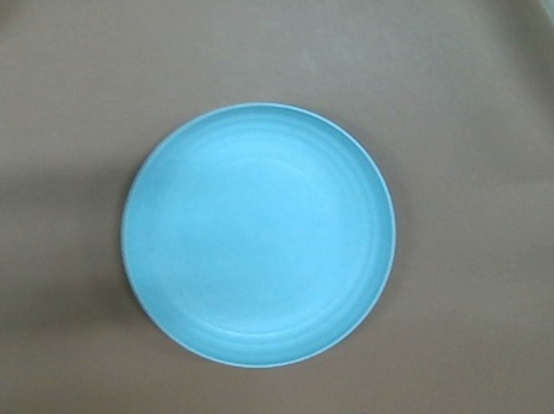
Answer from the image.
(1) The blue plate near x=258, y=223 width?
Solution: Around 8 inches
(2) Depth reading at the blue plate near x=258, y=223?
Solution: Around 17 inches
